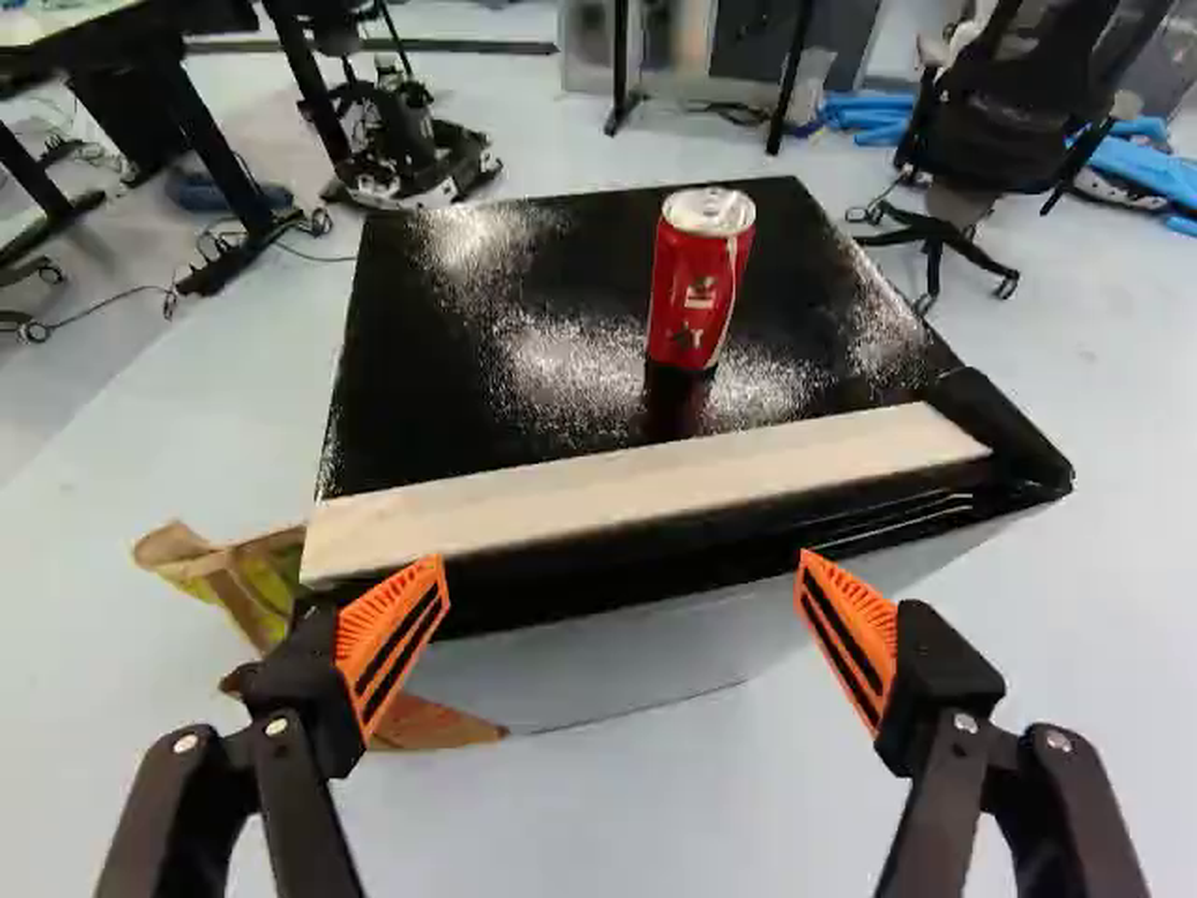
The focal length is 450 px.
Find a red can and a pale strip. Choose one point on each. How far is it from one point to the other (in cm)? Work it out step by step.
Red can: pixel (707, 223), depth: about 25.0 cm
Pale strip: pixel (571, 496), depth: about 28.1 cm
Gap in the image plane: about 17.4 cm
Depth gap = 28.1 - 25.0 = 3.1 cm
Straight-line distance = sqrt(gap in the image plane^2 + depth gap^2) = sqrt(17.4^2 + 3.1^2) = 17.7 cm
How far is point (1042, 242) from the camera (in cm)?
194.8
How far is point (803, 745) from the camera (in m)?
0.890
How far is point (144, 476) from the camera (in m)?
1.205
